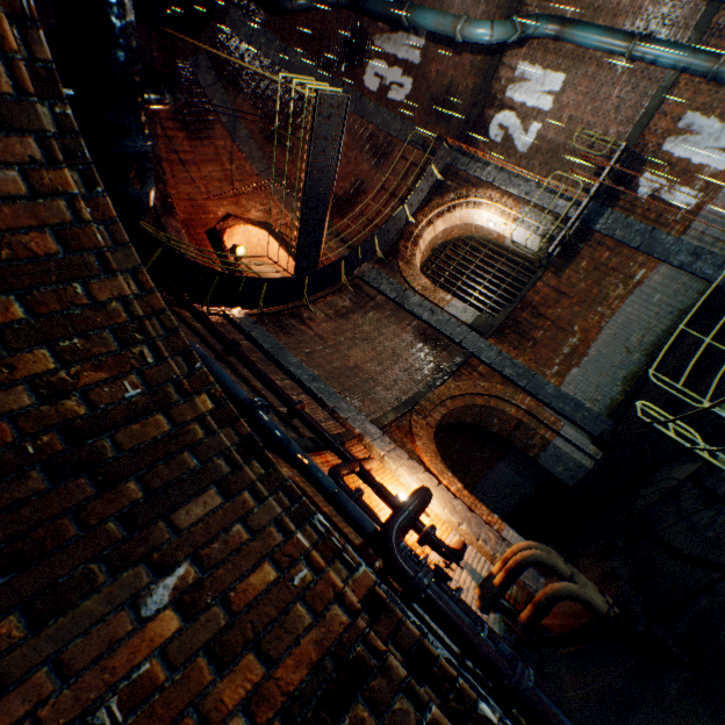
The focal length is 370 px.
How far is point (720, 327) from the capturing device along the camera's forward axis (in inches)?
375

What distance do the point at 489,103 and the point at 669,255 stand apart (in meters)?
7.55

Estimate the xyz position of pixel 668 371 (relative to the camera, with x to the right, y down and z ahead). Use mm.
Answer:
(8291, 241, 10148)

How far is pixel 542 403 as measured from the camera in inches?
420

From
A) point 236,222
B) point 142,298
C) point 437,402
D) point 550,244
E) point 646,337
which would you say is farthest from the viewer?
point 236,222

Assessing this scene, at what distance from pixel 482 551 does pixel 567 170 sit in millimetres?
11684

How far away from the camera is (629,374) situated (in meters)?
10.8

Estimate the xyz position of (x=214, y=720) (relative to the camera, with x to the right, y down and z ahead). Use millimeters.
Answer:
(-407, 985, 1008)

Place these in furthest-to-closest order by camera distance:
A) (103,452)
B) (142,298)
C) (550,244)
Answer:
(550,244) > (142,298) > (103,452)

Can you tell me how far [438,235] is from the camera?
16.0 meters

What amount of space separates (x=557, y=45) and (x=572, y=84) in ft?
3.80

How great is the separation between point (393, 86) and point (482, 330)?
9.90 metres

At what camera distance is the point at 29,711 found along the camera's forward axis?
0.90 metres

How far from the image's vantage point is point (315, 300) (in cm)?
1247

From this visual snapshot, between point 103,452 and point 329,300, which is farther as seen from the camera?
point 329,300

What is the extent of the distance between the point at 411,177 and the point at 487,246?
4.37 metres

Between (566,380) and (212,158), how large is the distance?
1393 cm

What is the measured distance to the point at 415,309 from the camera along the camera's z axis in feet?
40.8

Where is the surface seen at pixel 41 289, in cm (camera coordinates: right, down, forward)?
(-98, -22, 113)

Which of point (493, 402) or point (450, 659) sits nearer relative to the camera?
point (450, 659)

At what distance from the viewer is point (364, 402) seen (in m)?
9.41

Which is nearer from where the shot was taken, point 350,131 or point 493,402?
point 493,402

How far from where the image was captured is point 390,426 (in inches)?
355
